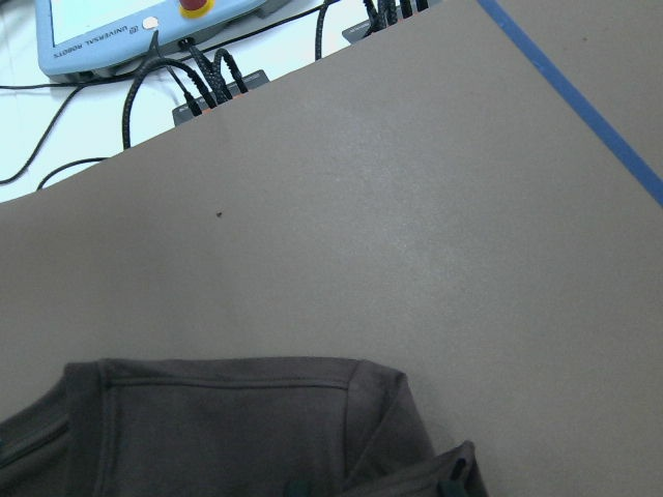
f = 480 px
Operator: Estimate the depth separation of pixel (534, 214) relative to pixel (428, 468). Answer in millimeters. A rough figure will do. Write numbers in words.
Robot: Seventy-six millimetres
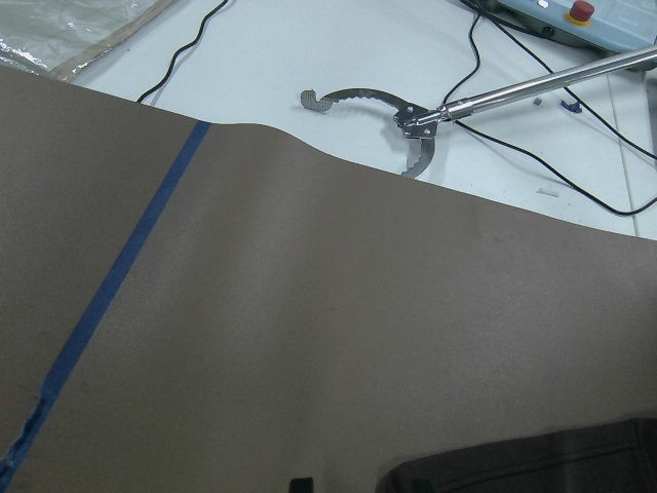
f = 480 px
Operator: Estimate the depth separation of pixel (16, 58) relative to pixel (21, 190). Answer in millimeters. A rough figure will do. Write numbers in words.
Robot: Two hundred millimetres
